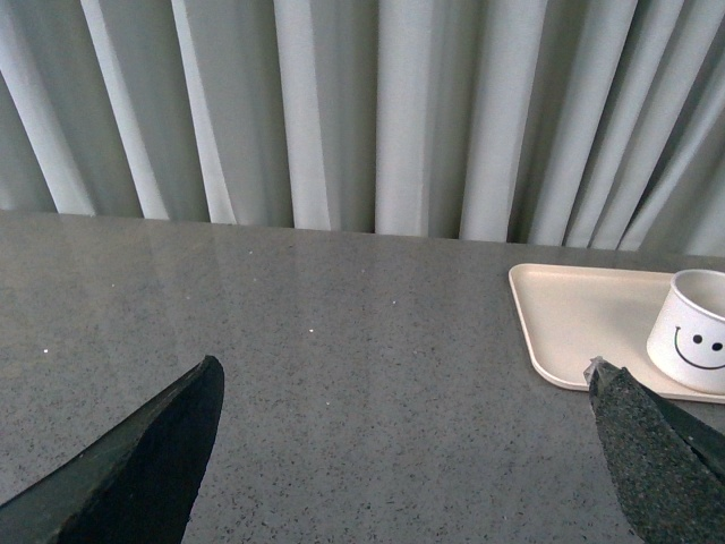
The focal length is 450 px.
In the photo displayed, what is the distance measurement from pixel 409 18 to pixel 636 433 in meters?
0.558

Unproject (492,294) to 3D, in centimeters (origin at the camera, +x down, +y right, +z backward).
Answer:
(1.9, 16.4, -57.0)

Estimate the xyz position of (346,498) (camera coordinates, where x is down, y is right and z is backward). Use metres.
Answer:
(0.160, -0.012, -0.330)

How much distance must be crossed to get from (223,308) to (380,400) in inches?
9.17

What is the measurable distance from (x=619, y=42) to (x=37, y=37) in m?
0.751

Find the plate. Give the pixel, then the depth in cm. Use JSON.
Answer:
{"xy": [572, 323], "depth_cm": 51.6}

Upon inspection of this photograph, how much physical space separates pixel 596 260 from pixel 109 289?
0.667 metres

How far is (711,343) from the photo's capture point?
395 mm

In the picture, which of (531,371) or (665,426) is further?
(531,371)

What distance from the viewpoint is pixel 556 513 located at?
0.322m

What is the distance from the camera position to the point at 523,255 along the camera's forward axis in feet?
2.173

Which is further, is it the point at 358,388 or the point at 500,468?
the point at 358,388

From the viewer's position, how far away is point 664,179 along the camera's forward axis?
2.019 ft

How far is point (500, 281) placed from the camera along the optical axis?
1.961 feet

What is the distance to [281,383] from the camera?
432 millimetres

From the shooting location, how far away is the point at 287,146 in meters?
0.681

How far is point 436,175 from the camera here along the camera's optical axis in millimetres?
666

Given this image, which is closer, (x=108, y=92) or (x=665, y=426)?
(x=665, y=426)
